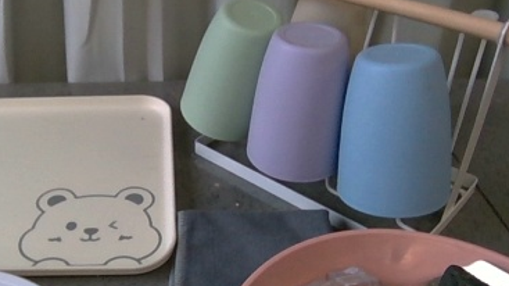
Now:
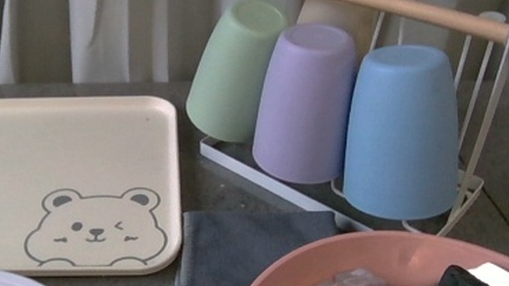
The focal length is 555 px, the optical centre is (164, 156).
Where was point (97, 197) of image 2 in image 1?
[92, 197]
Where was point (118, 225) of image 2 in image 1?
[113, 224]
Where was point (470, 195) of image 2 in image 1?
[464, 192]
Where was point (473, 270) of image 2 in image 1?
[469, 268]
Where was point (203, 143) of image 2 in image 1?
[197, 142]
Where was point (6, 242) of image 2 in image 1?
[0, 241]
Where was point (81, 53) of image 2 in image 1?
[76, 53]
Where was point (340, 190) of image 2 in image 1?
[334, 189]
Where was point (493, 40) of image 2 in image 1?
[485, 38]
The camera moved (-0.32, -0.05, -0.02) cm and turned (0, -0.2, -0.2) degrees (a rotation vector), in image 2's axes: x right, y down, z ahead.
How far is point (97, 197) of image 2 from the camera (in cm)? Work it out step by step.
Same point in image 1: (92, 197)
Lens distortion: small
With the camera's turn undone = (92, 197) rotated by (0, 0.2, 0.2) degrees = (94, 197)
Parallax in x = 94 - 97 = -3 px, too small to triangulate
Estimated depth ≈ 49.4 cm
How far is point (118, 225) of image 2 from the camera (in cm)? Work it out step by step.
Same point in image 1: (113, 224)
Lens distortion: small
With the camera's turn undone = (113, 224) rotated by (0, 0.2, 0.2) degrees = (115, 224)
Parallax in x = 115 - 118 = -3 px, too small to triangulate
Estimated depth ≈ 46.3 cm
